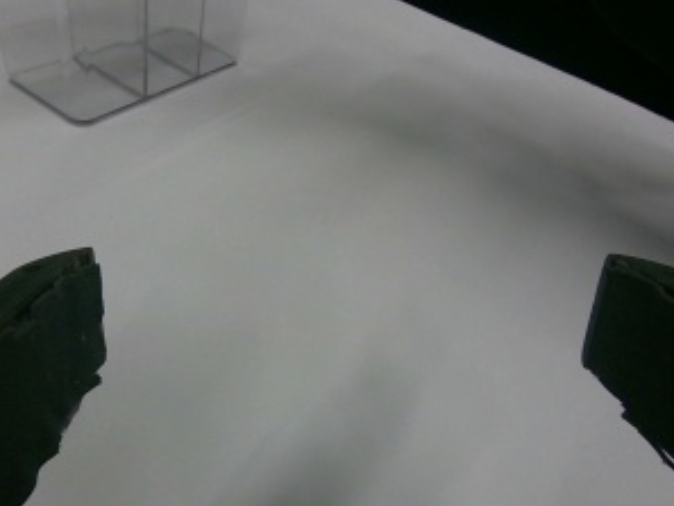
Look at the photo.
I need to know if point (159, 305) is closer than 80 mm to the camera. Reply YES or NO.
=> NO.
Camera-to-point (364, 153) range? (Unit: millimeters)
=> 282
What is the true 3D distance from point (393, 243) to point (187, 200)? (Unit: millimeters)
=> 97
Could you estimate how far point (393, 243) is from the camera? (Unit: millimeters)
=> 234
What is the distance between the camera and point (21, 32)? (Unit: millimeters)
=> 218
Estimate depth: point (280, 48). (Unit: millimeters)
=> 349
Of point (332, 391) and point (187, 200), which has the smaller depth?
=> point (332, 391)
What is the distance between point (332, 391) and point (364, 153), measured point to point? (Unit: millimeters)
=> 153
